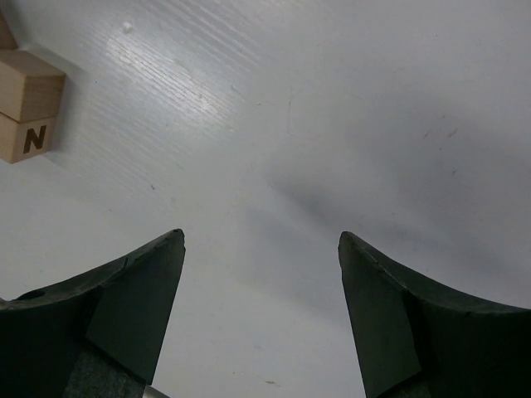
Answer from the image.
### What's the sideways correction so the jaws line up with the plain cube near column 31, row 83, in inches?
Left by 5.1 in

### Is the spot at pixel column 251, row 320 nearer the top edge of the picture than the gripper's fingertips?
No

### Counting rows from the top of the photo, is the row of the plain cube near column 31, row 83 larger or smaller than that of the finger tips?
Smaller

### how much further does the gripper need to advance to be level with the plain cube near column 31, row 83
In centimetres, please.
8.3 cm

